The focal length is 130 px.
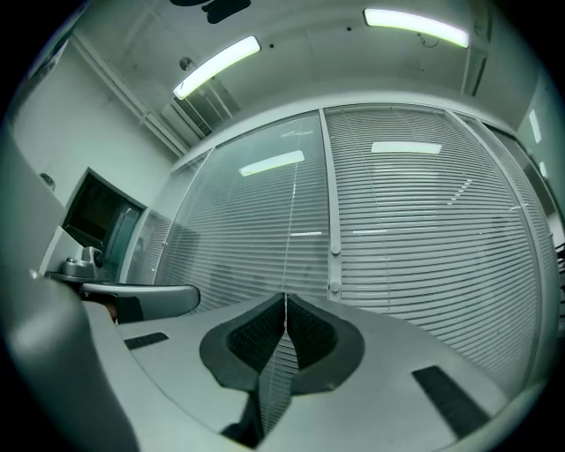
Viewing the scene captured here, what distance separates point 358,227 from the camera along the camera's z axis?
0.41m

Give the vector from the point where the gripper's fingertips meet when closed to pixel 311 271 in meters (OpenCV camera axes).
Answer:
(0.093, 0.095, 0.308)

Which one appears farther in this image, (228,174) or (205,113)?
(205,113)

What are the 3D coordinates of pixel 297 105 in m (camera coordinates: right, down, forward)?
(0.126, -1.206, 1.066)

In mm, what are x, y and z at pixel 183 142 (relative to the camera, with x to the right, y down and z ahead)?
(-1852, -1524, 1858)

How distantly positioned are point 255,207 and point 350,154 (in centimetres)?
53.5

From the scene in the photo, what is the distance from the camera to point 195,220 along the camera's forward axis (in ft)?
2.52

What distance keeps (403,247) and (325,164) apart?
1.560 feet

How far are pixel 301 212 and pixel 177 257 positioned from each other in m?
0.79

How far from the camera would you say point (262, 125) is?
1.03 m

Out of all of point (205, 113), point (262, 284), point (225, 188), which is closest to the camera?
point (262, 284)

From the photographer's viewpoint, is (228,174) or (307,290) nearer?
(307,290)

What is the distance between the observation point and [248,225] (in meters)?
0.59

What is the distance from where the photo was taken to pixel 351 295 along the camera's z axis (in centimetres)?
33.4

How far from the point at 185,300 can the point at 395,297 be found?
0.46m

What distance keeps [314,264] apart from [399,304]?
0.927 feet

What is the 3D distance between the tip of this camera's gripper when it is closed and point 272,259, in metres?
0.38

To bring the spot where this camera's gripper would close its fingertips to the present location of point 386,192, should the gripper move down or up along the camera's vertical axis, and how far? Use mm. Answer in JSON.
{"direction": "up", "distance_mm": 182}

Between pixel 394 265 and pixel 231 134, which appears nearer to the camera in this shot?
pixel 394 265

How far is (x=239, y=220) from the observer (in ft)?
2.04

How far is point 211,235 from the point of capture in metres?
0.65

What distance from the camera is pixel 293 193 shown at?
0.58 meters

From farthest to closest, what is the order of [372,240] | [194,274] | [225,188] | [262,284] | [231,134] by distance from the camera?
[231,134], [225,188], [194,274], [262,284], [372,240]

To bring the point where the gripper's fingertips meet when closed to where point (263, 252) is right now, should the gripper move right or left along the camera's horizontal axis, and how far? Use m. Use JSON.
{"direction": "left", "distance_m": 0.073}

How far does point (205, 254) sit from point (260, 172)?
53.8 centimetres

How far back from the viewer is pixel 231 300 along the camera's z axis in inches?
17.99

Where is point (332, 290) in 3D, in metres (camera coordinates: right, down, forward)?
(0.130, 0.175, 0.331)
